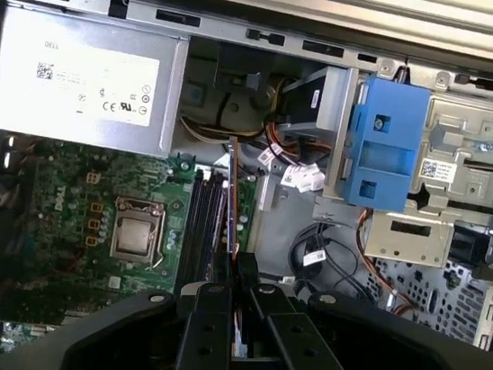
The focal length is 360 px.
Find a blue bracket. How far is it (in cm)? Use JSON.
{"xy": [386, 127], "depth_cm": 22.9}
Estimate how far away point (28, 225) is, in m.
0.37
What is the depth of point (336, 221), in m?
0.35
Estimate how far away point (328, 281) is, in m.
0.41
